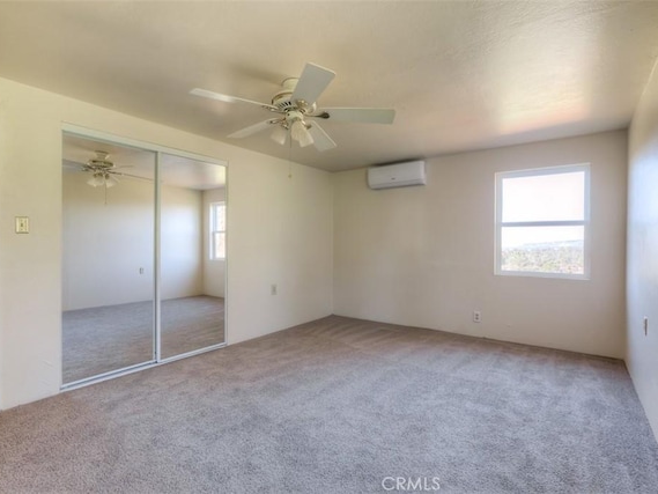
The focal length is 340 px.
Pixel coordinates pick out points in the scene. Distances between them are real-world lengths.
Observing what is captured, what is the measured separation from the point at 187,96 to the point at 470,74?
2.10 m

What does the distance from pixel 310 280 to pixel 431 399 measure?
2881mm

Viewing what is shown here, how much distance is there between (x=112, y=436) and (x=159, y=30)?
2.40m

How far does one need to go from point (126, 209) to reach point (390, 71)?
10.4ft

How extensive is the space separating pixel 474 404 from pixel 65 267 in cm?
375

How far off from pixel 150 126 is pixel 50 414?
252 centimetres

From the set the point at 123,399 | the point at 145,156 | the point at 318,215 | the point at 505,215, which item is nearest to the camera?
the point at 123,399

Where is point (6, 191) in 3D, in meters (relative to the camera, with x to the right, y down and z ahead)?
(-2.31, -0.40, 2.31)

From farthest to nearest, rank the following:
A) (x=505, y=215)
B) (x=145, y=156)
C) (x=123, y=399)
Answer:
1. (x=505, y=215)
2. (x=145, y=156)
3. (x=123, y=399)

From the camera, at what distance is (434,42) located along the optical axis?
6.39 feet

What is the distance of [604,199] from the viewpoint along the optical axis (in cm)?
365

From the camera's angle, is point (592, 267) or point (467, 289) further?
point (467, 289)

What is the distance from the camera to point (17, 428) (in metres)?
2.09

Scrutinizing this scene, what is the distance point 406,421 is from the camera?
2293 mm

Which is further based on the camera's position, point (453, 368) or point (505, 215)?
point (505, 215)

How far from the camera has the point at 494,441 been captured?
2.09 metres

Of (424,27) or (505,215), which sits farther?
(505,215)

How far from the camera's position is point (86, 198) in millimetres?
3336

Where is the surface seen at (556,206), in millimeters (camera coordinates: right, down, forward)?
(2599, -464, 3956)

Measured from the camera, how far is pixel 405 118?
123 inches

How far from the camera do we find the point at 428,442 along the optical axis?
81.1 inches

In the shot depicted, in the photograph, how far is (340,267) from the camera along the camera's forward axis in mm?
5567

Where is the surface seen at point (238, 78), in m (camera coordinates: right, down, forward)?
(-0.63, -1.17, 2.31)
